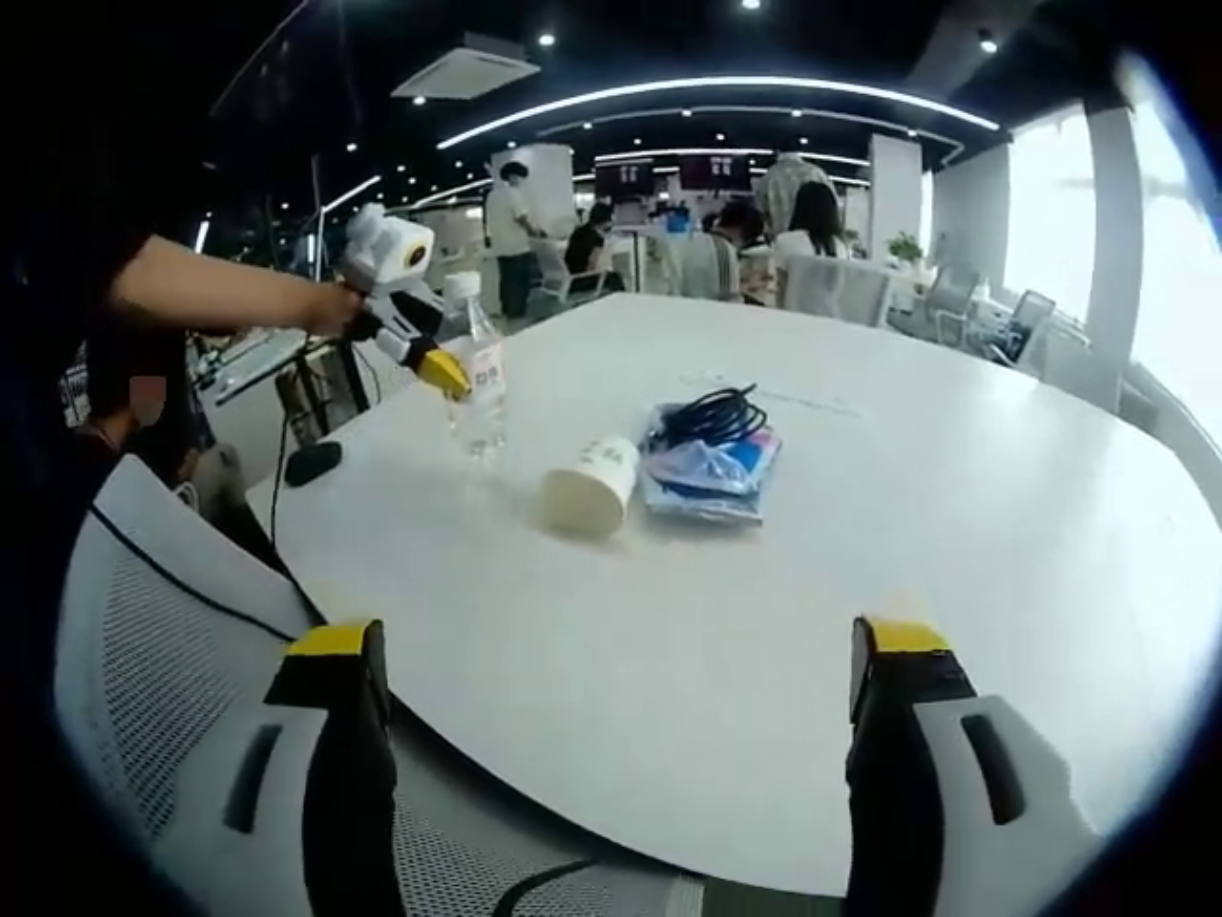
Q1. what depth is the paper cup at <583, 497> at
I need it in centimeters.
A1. 33.0 centimeters

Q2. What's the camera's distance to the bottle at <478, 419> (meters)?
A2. 0.347 meters

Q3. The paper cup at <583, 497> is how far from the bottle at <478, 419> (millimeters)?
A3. 119 millimeters

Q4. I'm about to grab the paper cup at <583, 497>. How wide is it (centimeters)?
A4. 7.1 centimeters

